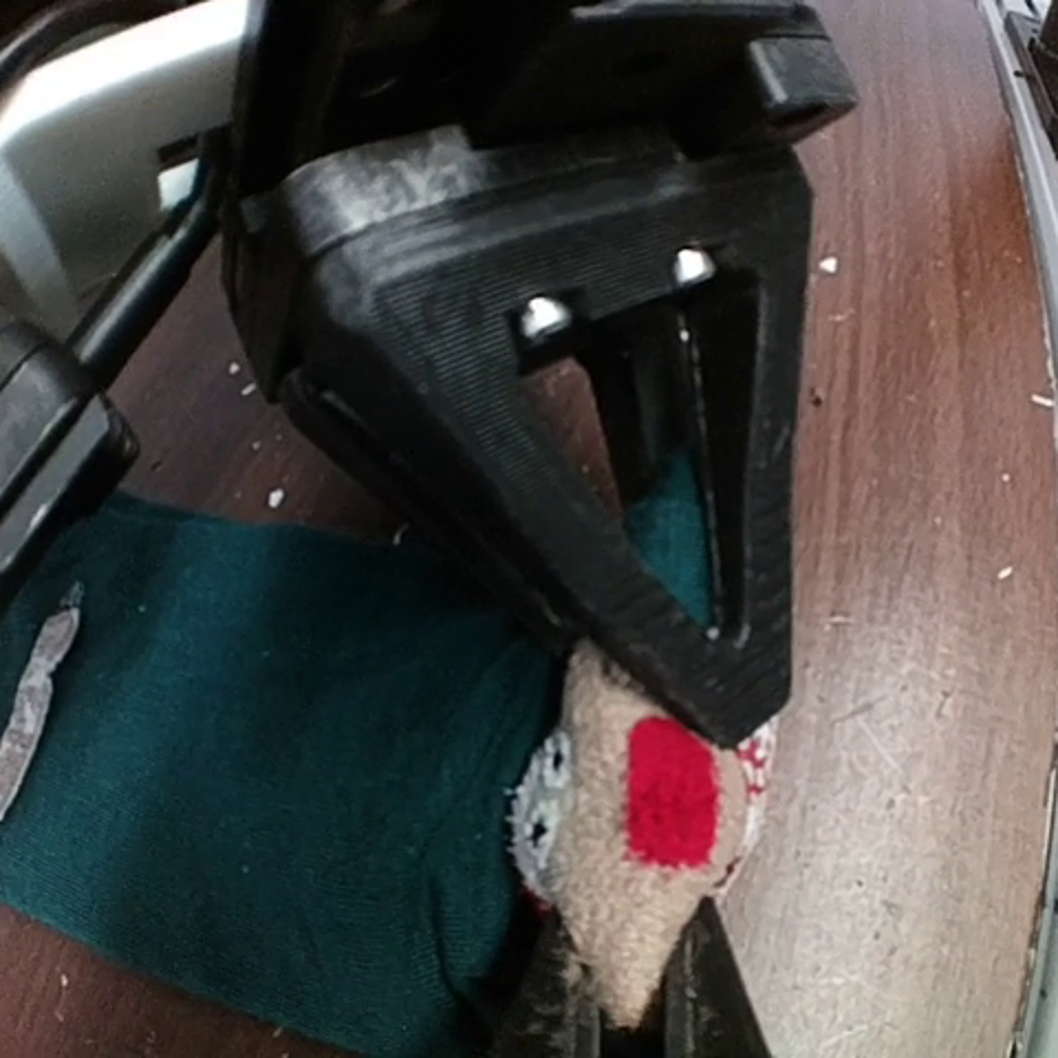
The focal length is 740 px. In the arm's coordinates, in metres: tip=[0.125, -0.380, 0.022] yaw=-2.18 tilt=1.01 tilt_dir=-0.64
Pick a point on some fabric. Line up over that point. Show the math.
Fabric: pixel (298, 721)
Where the gripper would land: (630, 928)
Error right in the image ≈ -0.056 m
Error up in the image ≈ 0.032 m
Image right, in the arm's axes = (cos(yaw), sin(yaw)) = (cos(-2.18), sin(-2.18)) = (-0.572, -0.820)
Image up, in the arm's axes = (-sin(yaw), cos(yaw)) = (0.820, -0.572)
Move = error right × image right + error up × image up = -0.056 × (-0.572, -0.820) + 0.032 × (0.820, -0.572) = (0.058, 0.028) m
Target = tip + move = (0.125, -0.380) + (0.058, 0.028) = (0.183, -0.352) m
Length of the move = √(0.058² + 0.028²) = 0.064 m
Lined up before the move (within 0.02 m)? 0.064 ≥ 0.02, so no
